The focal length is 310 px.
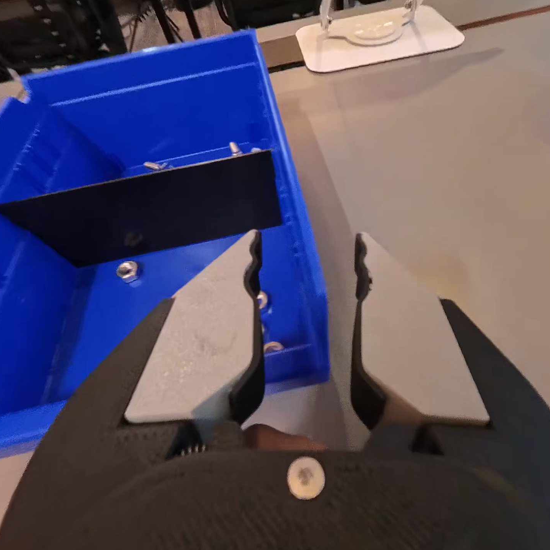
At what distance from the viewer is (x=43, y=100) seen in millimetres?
305

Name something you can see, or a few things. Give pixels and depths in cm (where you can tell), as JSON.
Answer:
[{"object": "black divider", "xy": [140, 209], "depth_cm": 24.8}, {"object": "blue bin", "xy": [296, 253]}, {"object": "grey counter", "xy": [499, 213], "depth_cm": 23.8}]

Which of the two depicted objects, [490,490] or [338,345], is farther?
[338,345]

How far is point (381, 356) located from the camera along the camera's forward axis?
0.073m

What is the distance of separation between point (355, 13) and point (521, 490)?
677 mm

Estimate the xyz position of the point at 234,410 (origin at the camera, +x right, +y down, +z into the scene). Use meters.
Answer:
(-0.008, 0.031, 0.073)

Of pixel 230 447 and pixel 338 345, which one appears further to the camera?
pixel 338 345

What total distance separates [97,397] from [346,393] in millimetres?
156

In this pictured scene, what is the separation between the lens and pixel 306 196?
0.293 meters

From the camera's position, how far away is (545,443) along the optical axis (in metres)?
0.054

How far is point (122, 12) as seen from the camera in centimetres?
285.7

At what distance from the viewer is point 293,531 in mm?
46

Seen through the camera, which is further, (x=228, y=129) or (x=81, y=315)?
(x=228, y=129)

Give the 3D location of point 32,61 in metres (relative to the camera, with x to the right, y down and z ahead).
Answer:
(-1.276, -1.144, 1.773)

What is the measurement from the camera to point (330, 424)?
0.187 m

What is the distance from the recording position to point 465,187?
0.849ft

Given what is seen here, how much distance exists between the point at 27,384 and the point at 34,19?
6.775ft

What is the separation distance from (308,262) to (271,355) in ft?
0.184
